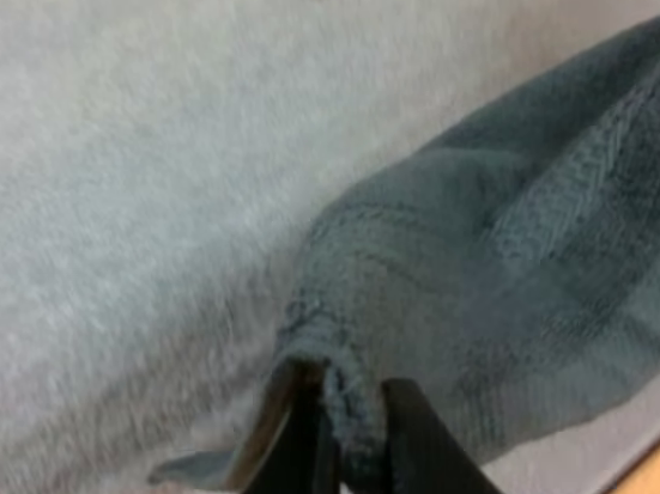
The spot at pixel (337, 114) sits 46.2 cm from the camera.
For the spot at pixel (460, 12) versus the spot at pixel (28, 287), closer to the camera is the spot at pixel (28, 287).
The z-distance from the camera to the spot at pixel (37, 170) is 41.7 cm.
